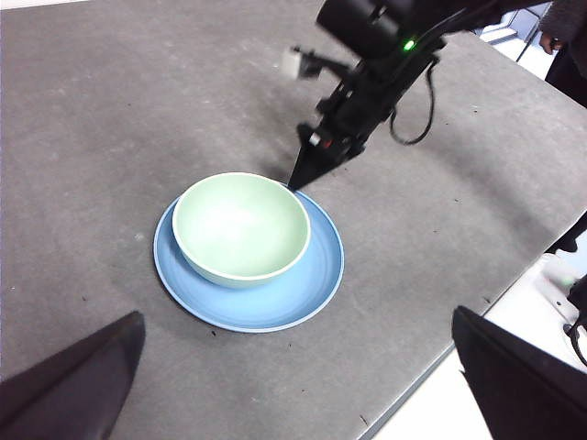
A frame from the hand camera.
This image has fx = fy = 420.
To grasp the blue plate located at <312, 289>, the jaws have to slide right.
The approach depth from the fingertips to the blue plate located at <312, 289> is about 28.9cm.
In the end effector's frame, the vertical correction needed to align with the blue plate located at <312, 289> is 15.5cm down.
